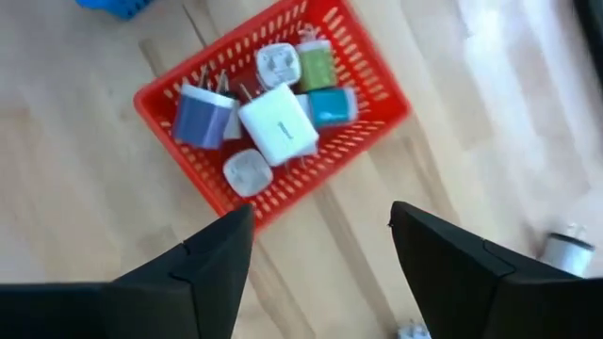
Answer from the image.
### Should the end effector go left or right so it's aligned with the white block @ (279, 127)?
Left.

